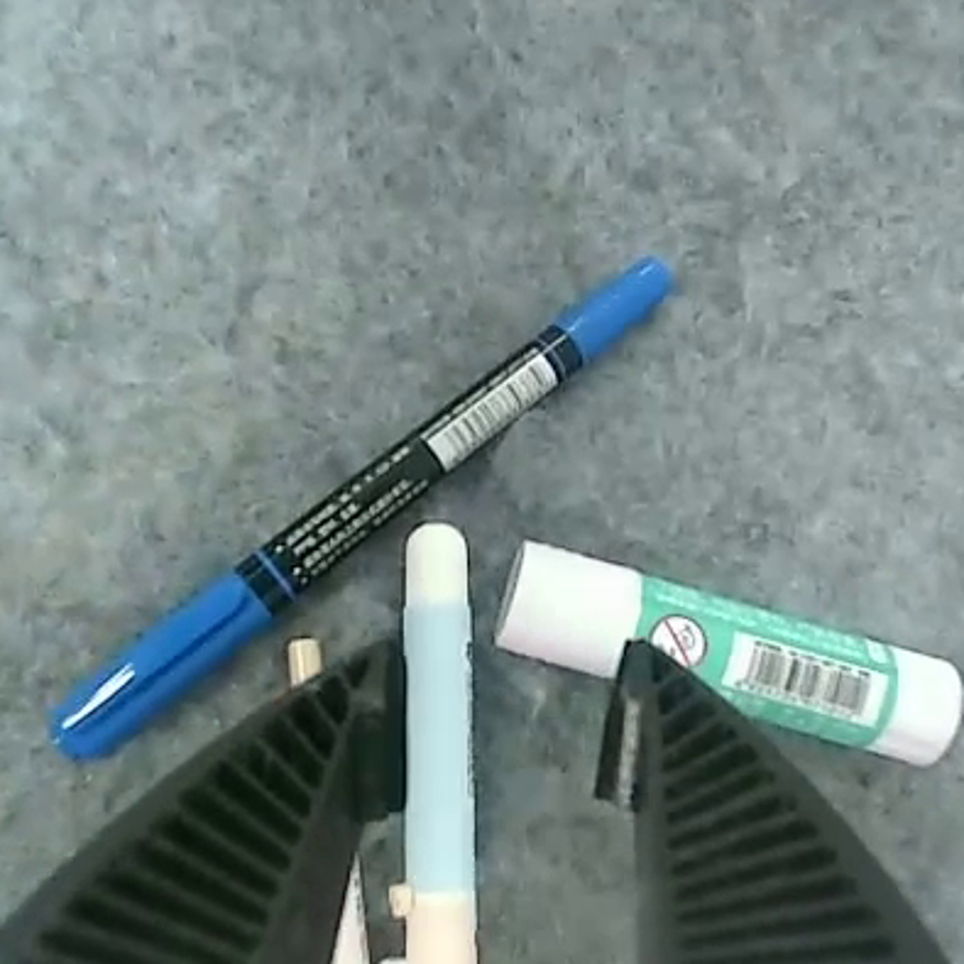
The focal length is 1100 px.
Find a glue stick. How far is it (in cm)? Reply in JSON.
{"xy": [737, 659], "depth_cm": 18.9}
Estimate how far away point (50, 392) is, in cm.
20.5
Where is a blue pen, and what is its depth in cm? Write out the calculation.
Position in the image: (382, 488)
Endpoints: (59, 749), (660, 259)
Apparent size = sqrt((660 - 59)^2 + (749 - 259)^2) = 775 px
Physical size: about 14.0 cm
Distance = focal length * physical size / apparent size = 1100 * 14.0 / 775 = 19.9 cm
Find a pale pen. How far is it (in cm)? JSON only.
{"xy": [436, 649], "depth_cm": 19.2}
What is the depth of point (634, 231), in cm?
22.3
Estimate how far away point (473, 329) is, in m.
0.21
